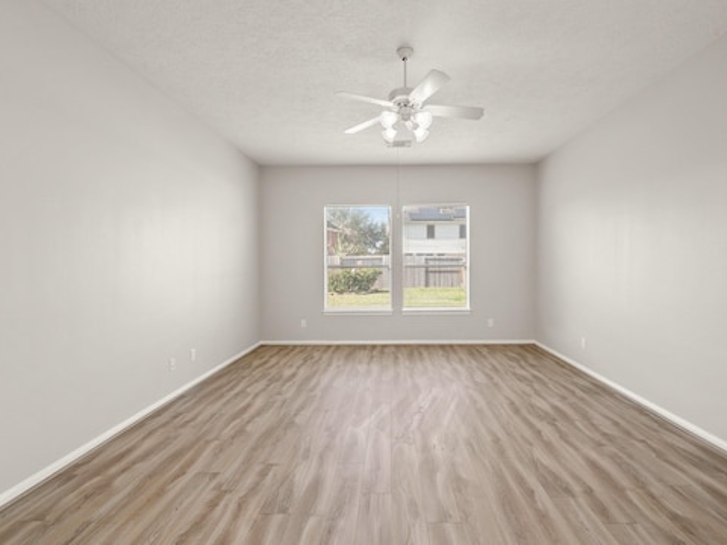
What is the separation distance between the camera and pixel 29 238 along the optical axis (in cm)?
248

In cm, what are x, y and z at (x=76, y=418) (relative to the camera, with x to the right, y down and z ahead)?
(-185, 95, 281)

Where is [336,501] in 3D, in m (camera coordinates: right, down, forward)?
(-0.13, 1.20, 2.17)

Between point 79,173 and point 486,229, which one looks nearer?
point 79,173

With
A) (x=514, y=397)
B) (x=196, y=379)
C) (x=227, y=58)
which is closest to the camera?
(x=227, y=58)

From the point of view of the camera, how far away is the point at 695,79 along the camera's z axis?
2.87 meters

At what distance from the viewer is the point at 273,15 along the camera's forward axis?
2.63 meters

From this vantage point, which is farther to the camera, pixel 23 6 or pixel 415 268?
pixel 415 268

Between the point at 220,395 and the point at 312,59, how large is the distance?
309 centimetres

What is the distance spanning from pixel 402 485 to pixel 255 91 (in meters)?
3.39

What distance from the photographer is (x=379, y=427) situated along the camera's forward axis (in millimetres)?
3140

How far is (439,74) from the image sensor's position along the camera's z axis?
8.54 feet

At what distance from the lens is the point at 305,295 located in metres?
6.56

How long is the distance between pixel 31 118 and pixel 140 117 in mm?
1100

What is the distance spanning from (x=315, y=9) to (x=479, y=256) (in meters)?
4.58

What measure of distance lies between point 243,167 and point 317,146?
120 cm

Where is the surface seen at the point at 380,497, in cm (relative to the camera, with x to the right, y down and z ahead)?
(10, 120, 219)

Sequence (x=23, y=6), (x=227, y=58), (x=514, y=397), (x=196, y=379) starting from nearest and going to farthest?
1. (x=23, y=6)
2. (x=227, y=58)
3. (x=514, y=397)
4. (x=196, y=379)

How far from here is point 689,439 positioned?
2.76 metres

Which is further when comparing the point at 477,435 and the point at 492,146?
the point at 492,146

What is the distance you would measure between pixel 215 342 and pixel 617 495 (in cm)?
426

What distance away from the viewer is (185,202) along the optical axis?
4.30 metres

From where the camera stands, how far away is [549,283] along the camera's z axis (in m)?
5.76
